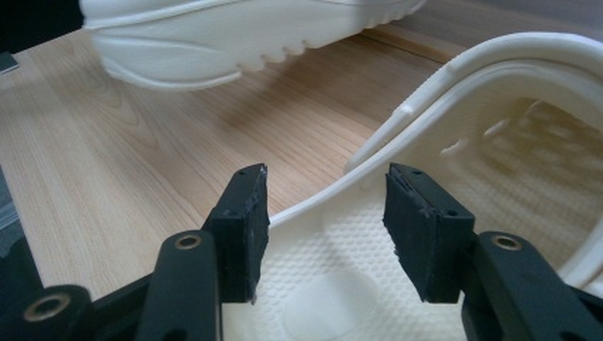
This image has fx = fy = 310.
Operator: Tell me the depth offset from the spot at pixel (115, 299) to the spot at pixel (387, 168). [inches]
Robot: 2.8 inches
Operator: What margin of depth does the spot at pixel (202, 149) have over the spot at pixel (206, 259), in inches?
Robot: 6.8 inches
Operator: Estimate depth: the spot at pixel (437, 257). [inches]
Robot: 2.8 inches
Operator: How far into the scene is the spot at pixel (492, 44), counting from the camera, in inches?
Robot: 4.1 inches
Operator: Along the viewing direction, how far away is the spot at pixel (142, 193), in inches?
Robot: 8.4 inches
